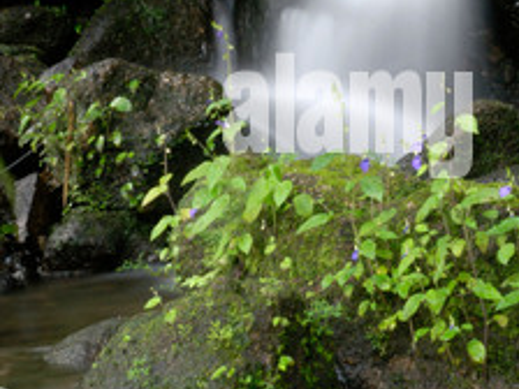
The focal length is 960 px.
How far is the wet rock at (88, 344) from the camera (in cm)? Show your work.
Opposite edges: (45, 362), (123, 319)
Real span ≈ 37.2 cm
Apparent span = √((123 - 45)² + (362 - 319)²) = 89 px
Depth = focal length × real span / apparent span = 960 × 37.2 / 89 = 401.3 cm
